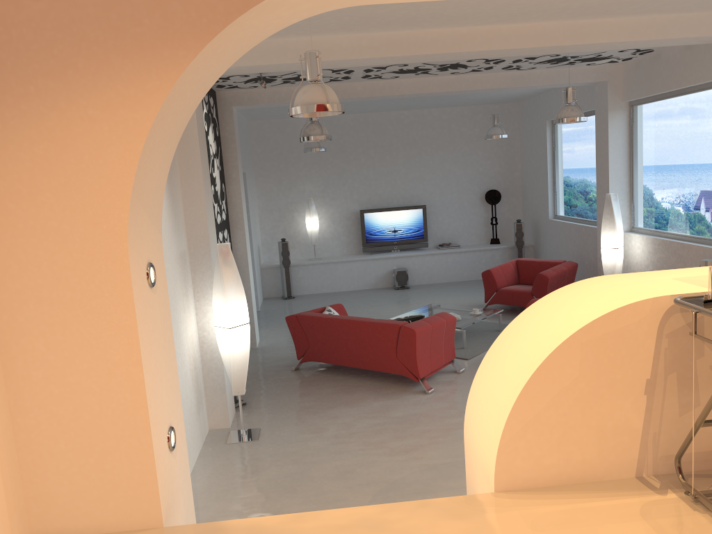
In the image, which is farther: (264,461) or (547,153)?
(547,153)

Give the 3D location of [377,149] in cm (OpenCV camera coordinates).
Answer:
(43, -239, 1260)

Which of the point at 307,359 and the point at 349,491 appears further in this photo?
the point at 307,359

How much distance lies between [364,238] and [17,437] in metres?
10.5

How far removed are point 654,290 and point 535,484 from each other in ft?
2.99

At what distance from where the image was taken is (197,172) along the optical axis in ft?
18.1

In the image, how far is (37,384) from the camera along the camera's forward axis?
2270 mm

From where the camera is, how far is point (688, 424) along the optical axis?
2.47 metres

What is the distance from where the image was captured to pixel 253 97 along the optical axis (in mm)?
8152

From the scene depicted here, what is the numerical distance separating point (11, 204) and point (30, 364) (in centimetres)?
59

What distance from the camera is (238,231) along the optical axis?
839 cm

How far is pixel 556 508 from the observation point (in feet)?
7.57

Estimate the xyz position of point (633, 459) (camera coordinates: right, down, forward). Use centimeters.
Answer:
(111, 77, 247)

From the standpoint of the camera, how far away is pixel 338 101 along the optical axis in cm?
409

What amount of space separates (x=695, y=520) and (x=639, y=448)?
0.35 m

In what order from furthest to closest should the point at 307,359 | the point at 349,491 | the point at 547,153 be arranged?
the point at 547,153 → the point at 307,359 → the point at 349,491

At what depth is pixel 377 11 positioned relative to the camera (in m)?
4.69

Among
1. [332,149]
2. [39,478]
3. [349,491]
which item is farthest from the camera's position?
[332,149]

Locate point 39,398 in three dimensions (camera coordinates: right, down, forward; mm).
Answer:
(-1167, 487, 2277)

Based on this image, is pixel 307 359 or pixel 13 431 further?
pixel 307 359

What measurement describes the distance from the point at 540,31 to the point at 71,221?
185 inches

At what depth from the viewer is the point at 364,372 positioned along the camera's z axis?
23.7 feet

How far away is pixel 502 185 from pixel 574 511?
1115cm
